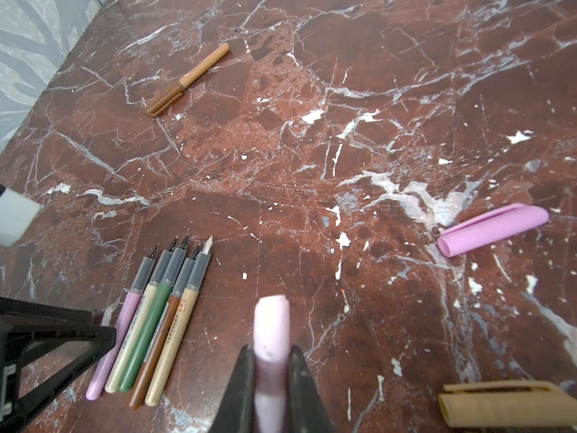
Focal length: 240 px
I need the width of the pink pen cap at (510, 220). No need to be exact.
19mm.
